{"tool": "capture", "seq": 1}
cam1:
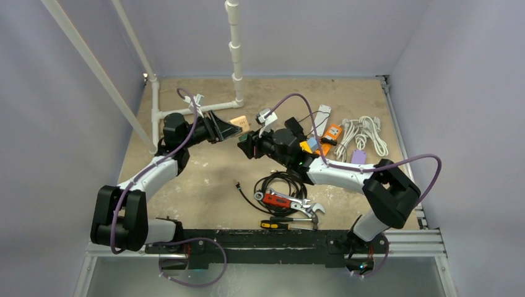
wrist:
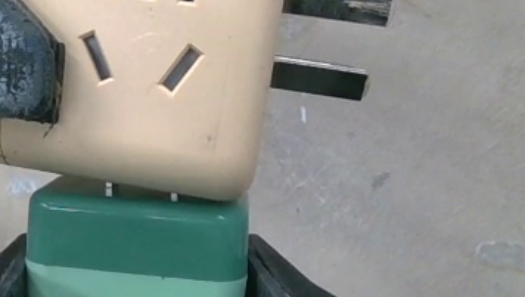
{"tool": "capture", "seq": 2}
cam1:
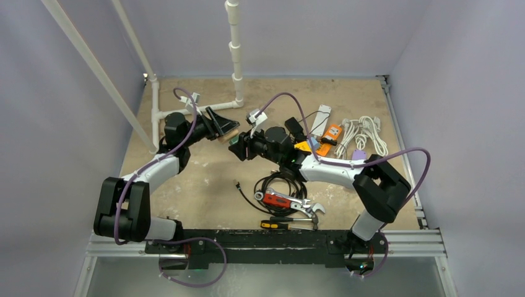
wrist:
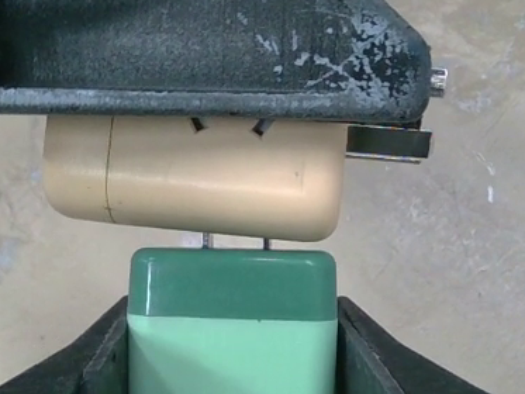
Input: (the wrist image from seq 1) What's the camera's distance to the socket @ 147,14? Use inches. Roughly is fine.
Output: The socket @ 147,14 sits about 4 in away.
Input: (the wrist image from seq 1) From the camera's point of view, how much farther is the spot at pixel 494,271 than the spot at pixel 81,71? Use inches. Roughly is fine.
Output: By about 8 in.
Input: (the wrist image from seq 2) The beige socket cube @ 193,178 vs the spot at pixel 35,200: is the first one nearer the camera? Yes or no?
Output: yes
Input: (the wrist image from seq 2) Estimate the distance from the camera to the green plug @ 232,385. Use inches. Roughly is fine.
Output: Close to 4 in.
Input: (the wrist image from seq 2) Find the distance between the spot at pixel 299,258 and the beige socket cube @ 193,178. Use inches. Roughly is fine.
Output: My estimate is 1 in.
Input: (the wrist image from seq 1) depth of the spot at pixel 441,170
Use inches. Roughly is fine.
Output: About 13 in from the camera.
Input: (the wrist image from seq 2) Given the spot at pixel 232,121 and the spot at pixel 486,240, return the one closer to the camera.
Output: Looks like the spot at pixel 232,121.
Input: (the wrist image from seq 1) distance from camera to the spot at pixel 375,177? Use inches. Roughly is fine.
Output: It's 13 in away.
